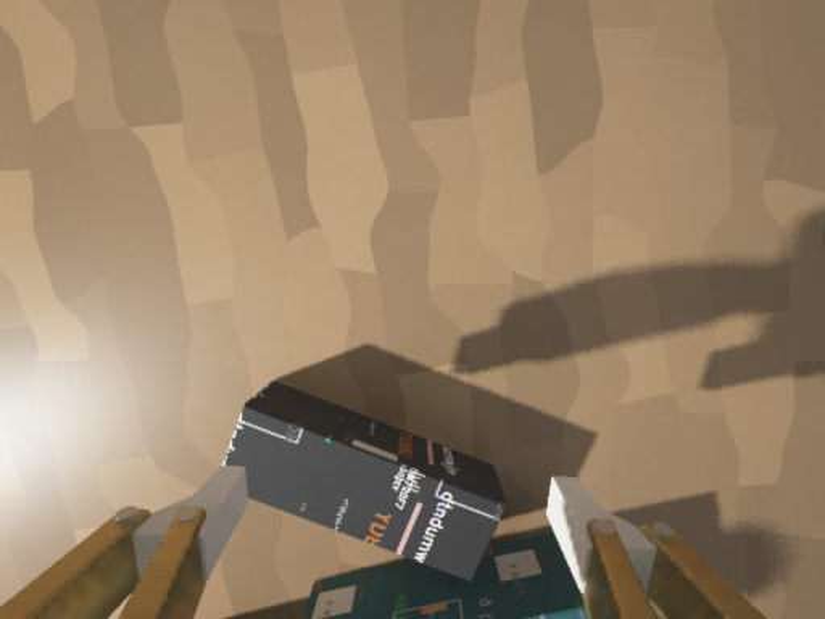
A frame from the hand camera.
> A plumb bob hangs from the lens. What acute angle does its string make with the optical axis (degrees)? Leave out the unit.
7
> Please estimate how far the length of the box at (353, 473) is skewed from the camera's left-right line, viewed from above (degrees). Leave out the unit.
22
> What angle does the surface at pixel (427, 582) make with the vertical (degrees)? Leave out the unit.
0
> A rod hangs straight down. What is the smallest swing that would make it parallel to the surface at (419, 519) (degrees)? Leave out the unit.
90
